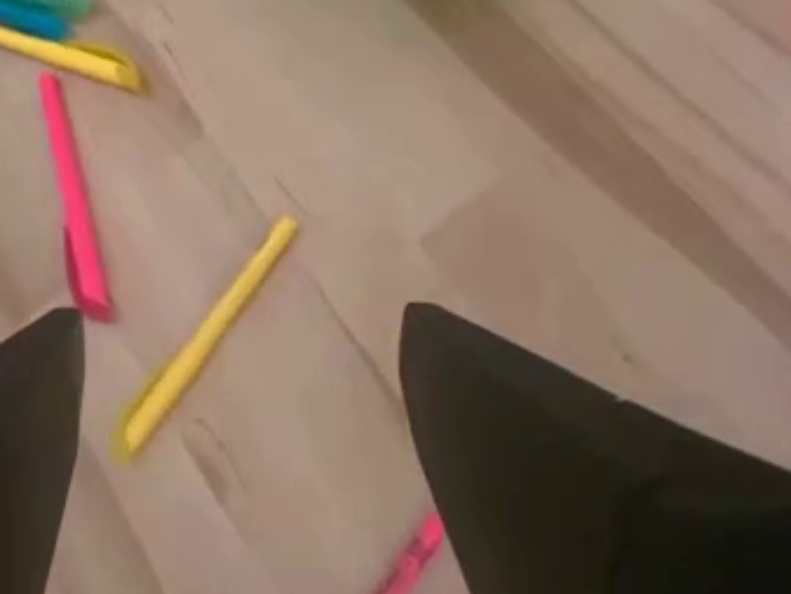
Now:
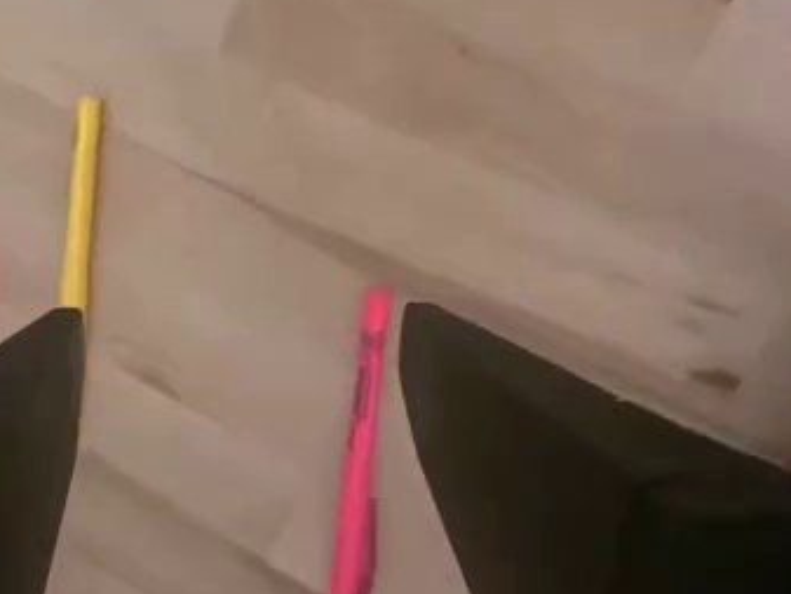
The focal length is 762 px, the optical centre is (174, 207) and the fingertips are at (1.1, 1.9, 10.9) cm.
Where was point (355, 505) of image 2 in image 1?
out of view
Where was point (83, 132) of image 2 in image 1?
[269, 244]
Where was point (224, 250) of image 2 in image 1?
[333, 403]
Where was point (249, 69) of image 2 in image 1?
[435, 271]
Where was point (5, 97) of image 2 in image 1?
[221, 180]
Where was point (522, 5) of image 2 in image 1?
[695, 346]
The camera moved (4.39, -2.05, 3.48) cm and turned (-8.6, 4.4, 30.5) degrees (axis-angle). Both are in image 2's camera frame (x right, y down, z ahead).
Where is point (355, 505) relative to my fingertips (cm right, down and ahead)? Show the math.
Same point in image 1: out of view, so can't triangulate
Depth by eye ≈ 29.7 cm
Right of the camera = (x - centre x) * depth / focal length = (355 - 174) * 29.7 / 762 = 7.1 cm
Down from the camera = (y - centre y) * depth / focal length = (505 - 207) * 29.7 / 762 = 11.6 cm
Offset = (right, down, depth) - fingertips = (7.1, 11.6, 29.7) - (1.1, 1.9, 10.9) = (6.0, 9.7, 18.8) cm
Is that point where the fingertips would close? no
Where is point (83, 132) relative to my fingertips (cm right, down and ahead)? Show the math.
Same point in image 1: (269, 244)
Lens distortion: small
With the camera's turn undone = (269, 244) rotated by (8.6, -4.4, -30.5) degrees = (189, 96)
Disparity in x = 189 - 83 = 106 px
Pixels from centre = 189 - 174 = 15 px
Depth = (focal length * move right - pixels from centre * move ahead) / disparity = (762 * 4.39 - 15 * 3.48) / 106 = (3345.18 - 52.2) / 106 = 3292.98 / 106 = 31.1 cm
Right of the camera = (x - centre x) * depth / focal length = (83 - 174) * 31.1 / 762 = -3.7 cm
Down from the camera = (y - centre y) * depth / focal length = (132 - 207) * 31.1 / 762 = -3.1 cm
Offset = (right, down, depth) - fingertips = (-3.7, -3.1, 31.1) - (1.1, 1.9, 10.9) = (-4.8, -5.0, 20.2) cm
Is that point where the fingertips would close? no
